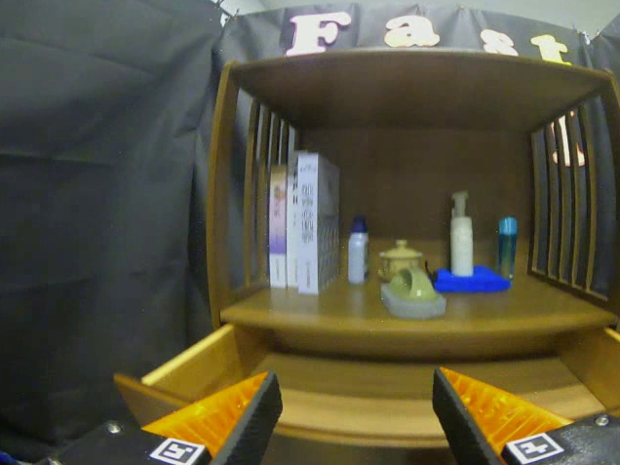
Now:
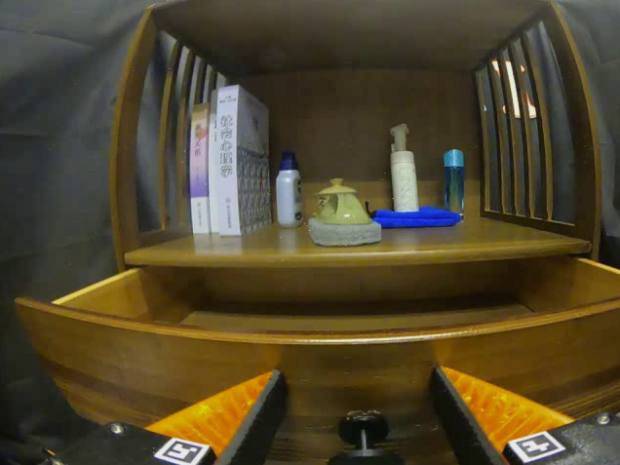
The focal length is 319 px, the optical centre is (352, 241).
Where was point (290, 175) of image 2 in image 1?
[360, 239]
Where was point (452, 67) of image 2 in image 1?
[511, 129]
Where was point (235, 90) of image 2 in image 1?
[314, 159]
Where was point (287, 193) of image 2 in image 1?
[357, 255]
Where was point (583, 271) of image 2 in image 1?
[610, 342]
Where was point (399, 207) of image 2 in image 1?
[456, 269]
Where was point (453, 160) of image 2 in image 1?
[507, 227]
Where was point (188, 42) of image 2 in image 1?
[265, 100]
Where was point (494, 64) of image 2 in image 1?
[550, 130]
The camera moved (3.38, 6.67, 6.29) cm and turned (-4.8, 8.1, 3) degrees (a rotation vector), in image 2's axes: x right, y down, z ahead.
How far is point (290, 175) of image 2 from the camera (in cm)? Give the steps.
In image 1: (360, 239)
Lens distortion: too large to triangulate
Estimated depth ≈ 48.8 cm
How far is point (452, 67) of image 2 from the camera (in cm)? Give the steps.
In image 1: (511, 129)
Lens distortion: too large to triangulate
Estimated depth ≈ 54.4 cm
